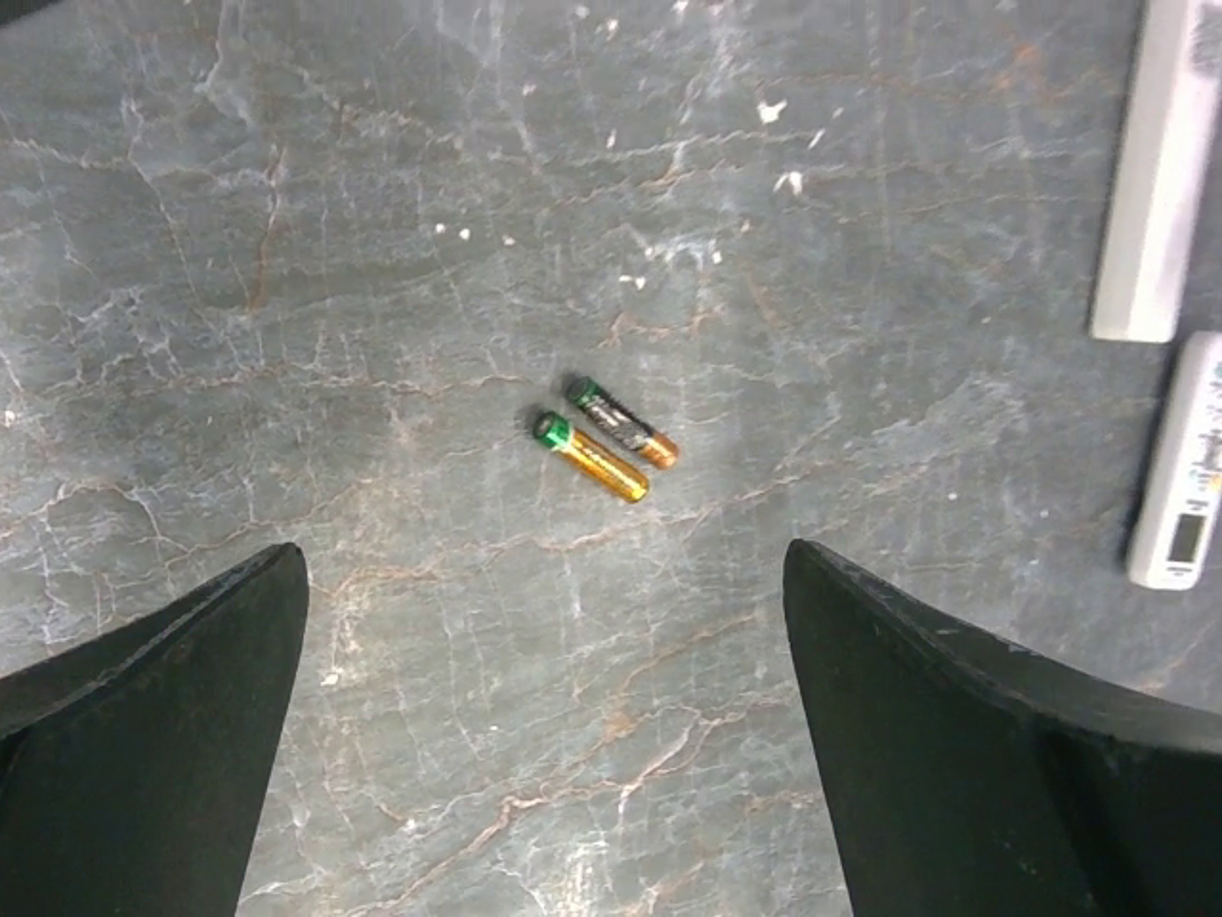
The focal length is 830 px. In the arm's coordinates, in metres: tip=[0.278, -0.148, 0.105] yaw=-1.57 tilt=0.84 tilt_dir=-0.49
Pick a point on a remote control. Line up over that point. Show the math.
Remote control: at (1211, 386)
Going straight down, the gripper lands at: (385, 478)
Error right in the image ≈ 0.413 m
Error up in the image ≈ 0.012 m
Image right, in the arm's axes = (cos(yaw), sin(yaw)) = (cos(-1.57), sin(-1.57)) = (0.001, -1.000)
Image up, in the arm's axes = (-sin(yaw), cos(yaw)) = (1.000, 0.001)
Move = error right × image right + error up × image up = 0.413 × (0.001, -1.000) + 0.012 × (1.000, 0.001) = (0.012, -0.413) m
Goal = tip + move = (0.278, -0.148) + (0.012, -0.413) = (0.290, -0.561) m
Length of the move = √(0.012² + (-0.413)²) = 0.413 m
Lined up to begin with (within 0.02 m)? 0.413 ≥ 0.02, so no
